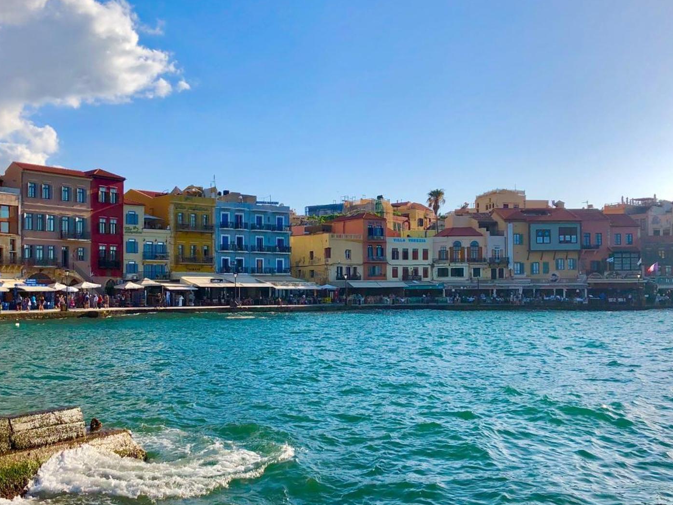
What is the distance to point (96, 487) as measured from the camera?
669cm

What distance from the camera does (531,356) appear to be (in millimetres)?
23550

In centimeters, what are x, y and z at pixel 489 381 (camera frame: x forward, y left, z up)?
(1718, -408, -350)

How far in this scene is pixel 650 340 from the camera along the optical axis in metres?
30.4

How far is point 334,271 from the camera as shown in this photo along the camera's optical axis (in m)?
61.6

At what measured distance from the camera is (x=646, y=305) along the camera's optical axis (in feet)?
204

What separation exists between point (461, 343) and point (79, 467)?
23.2m

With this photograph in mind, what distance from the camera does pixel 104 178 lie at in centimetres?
5029

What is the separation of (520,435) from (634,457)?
1.81 m

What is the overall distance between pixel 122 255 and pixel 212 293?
27.1ft

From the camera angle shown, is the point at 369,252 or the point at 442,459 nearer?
the point at 442,459

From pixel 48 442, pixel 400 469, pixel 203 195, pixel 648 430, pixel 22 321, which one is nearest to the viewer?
pixel 48 442

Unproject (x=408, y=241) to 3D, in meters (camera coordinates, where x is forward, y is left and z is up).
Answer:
(64.88, -7.23, 1.06)

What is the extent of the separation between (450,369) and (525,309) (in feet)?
143

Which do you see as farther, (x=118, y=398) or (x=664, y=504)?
(x=118, y=398)

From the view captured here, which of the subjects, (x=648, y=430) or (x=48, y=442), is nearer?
(x=48, y=442)

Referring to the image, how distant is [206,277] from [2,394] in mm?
40435

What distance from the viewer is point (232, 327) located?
117 ft

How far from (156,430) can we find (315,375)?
26.1 ft

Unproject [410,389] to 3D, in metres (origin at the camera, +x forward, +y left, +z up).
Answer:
(15.57, -1.81, -3.40)

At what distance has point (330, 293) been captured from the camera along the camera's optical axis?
5926 cm

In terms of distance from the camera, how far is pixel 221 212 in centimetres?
5743

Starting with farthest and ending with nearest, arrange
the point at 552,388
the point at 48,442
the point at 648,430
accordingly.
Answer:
the point at 552,388 > the point at 648,430 > the point at 48,442
